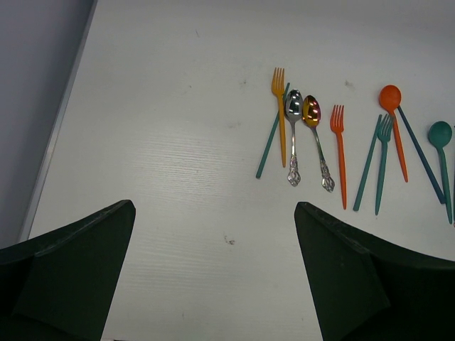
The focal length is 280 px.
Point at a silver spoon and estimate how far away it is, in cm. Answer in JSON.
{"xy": [294, 101], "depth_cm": 45.8}
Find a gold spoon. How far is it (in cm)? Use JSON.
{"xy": [311, 110], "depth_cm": 45.7}
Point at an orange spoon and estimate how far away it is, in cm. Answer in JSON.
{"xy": [391, 95], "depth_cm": 48.2}
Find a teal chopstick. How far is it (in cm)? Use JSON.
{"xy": [277, 120], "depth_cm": 46.6}
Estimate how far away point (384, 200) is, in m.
0.443
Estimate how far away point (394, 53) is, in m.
0.529
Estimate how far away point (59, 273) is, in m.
0.083
